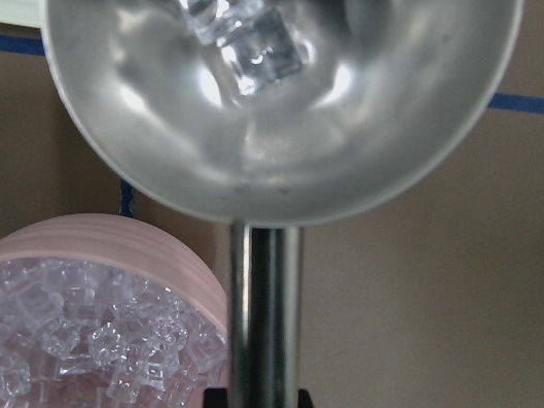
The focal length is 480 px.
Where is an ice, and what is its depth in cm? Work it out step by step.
Pixel: (259, 52)
Edges: (230, 66), (290, 37)
Apparent size = sqrt((290 - 230)^2 + (66 - 37)^2) = 67 px
Physical size: about 2.0 cm
Distance from the camera = focal length * physical size / apparent size = 480 * 2.0 / 67 = 14.3 cm
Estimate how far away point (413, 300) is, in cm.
35.0
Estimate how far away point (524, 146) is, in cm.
29.2
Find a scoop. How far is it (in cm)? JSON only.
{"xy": [257, 122], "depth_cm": 14.1}
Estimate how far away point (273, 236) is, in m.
0.109
